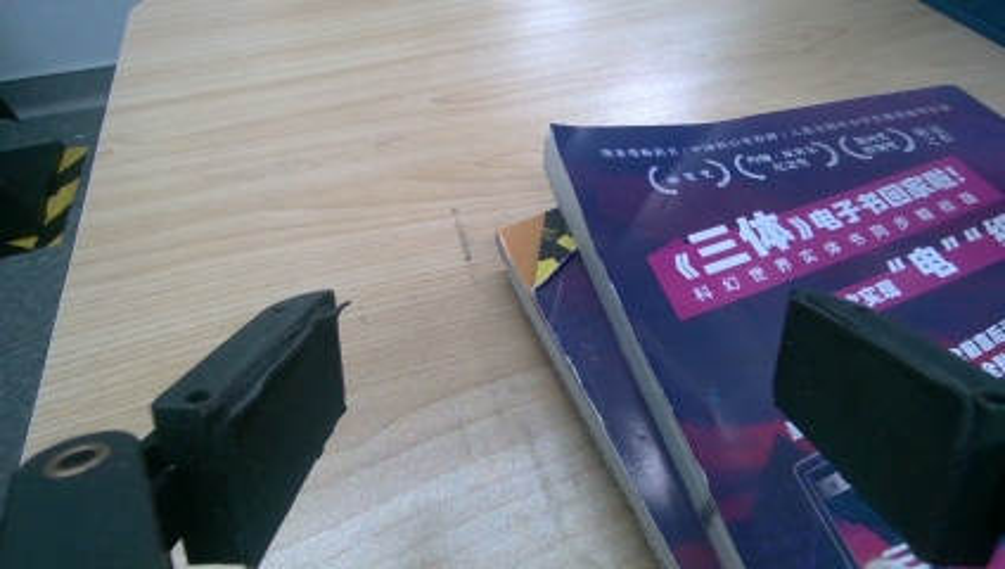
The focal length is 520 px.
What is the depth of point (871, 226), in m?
0.165
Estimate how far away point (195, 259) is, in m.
0.202
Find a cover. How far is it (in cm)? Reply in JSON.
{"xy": [548, 278], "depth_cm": 16.4}
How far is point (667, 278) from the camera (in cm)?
15.1
